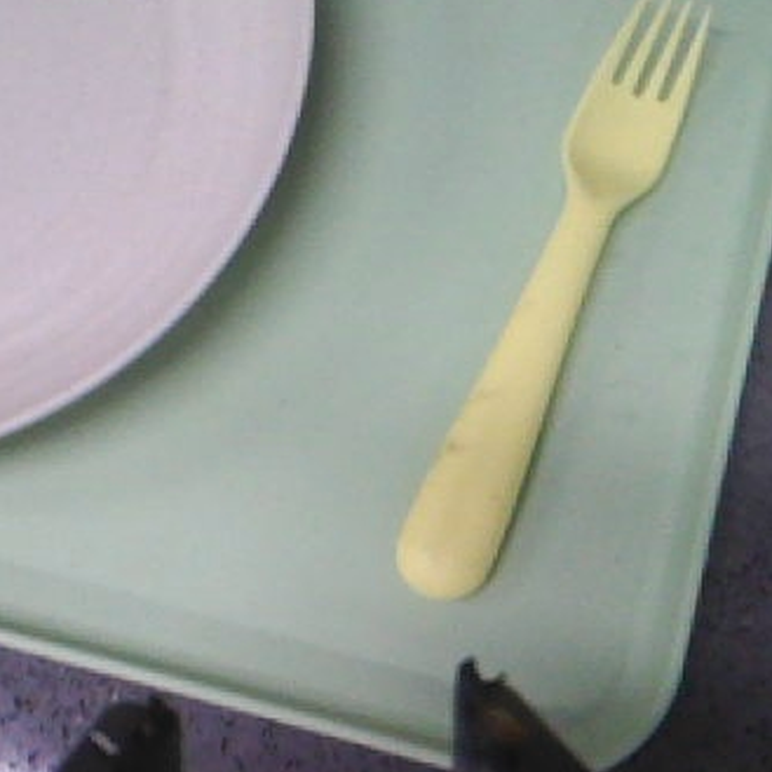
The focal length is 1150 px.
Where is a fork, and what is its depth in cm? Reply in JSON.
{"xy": [620, 134], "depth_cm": 29.1}
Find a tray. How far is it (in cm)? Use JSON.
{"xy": [184, 533], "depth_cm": 27.6}
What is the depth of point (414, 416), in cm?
28.1
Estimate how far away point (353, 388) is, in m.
0.282
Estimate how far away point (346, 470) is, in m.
0.278
